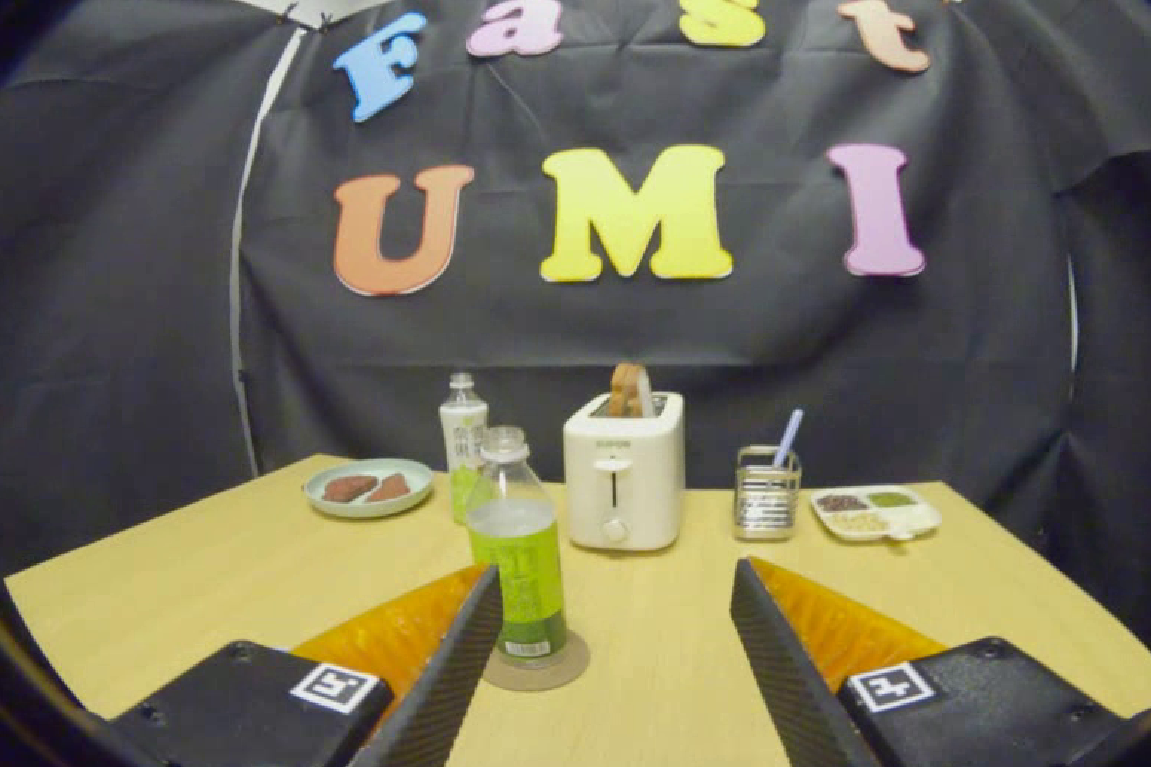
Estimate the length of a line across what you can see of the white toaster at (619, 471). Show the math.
True size ≈ 12.7 cm
Opposite edges: (565, 473), (684, 470)
Apparent size = sqrt((684 - 565)^2 + (473 - 470)^2) = 119 px
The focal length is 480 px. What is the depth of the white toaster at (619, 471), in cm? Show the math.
Depth = focal length * true size / apparent size = 480 * 12.7 / 119 = 51.2 cm
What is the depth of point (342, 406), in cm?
83.5
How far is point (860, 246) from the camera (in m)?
0.702
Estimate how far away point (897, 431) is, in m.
0.717
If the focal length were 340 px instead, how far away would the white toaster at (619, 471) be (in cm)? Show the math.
Depth = focal length * true size / apparent size = 340 * 12.7 / 119 = 36.3 cm
